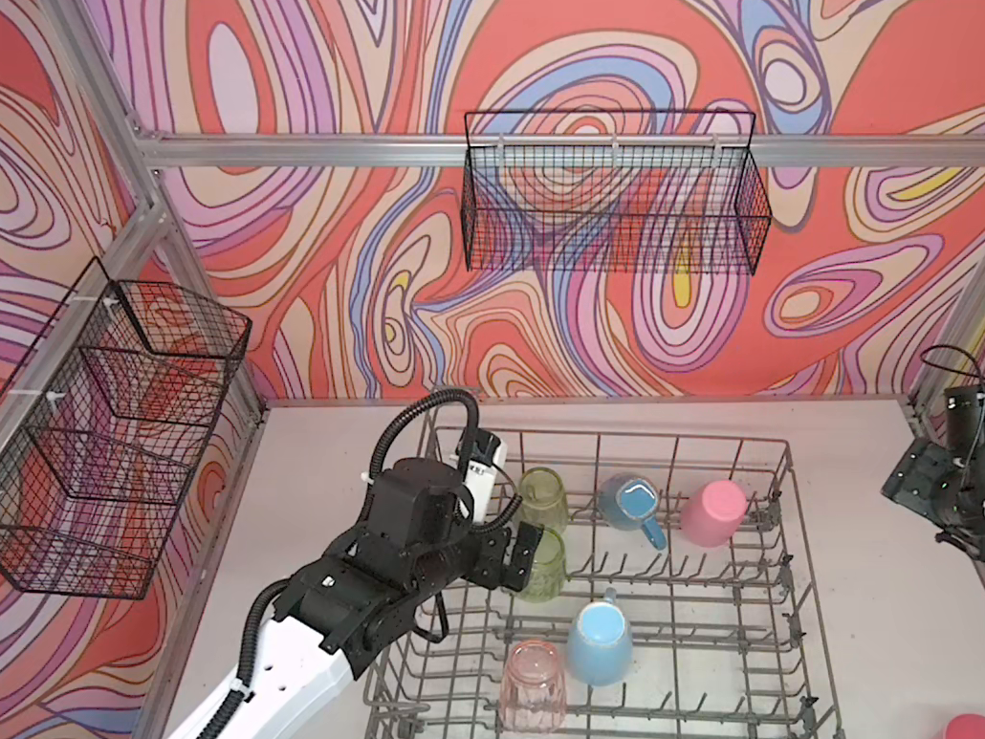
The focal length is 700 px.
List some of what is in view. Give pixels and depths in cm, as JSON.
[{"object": "clear pink glass cup", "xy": [534, 681], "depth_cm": 78.4}, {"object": "blue floral ceramic mug", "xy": [625, 502], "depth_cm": 89.8}]
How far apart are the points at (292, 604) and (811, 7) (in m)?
0.878
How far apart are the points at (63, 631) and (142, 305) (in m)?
0.440
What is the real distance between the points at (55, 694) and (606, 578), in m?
0.659
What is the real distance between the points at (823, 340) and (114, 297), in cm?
104.6
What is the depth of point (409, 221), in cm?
102.9
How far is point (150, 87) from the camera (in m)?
0.872
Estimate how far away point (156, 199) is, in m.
0.943
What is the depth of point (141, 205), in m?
0.943
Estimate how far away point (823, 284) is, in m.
1.122
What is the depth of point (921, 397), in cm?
127.0
